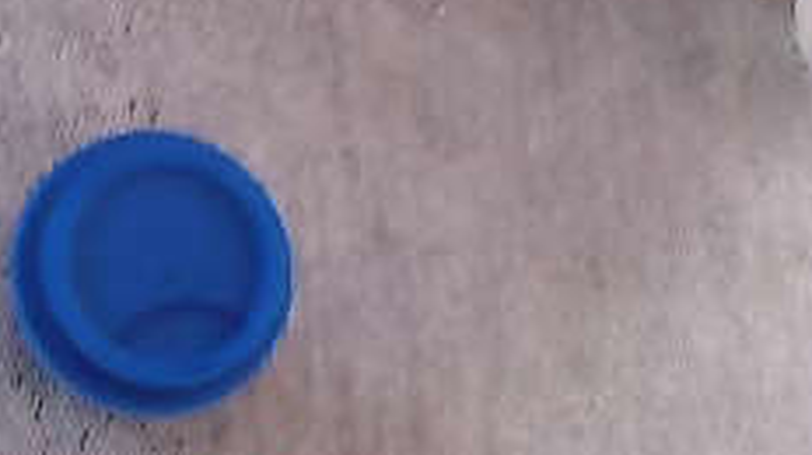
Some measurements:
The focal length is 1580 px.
Input: How wide is the blue coffee capsule, so I know how far to open the claw?
[A] 3.7 cm [B] 2.1 cm [C] 6.4 cm [D] 1.2 cm
Output: [A]
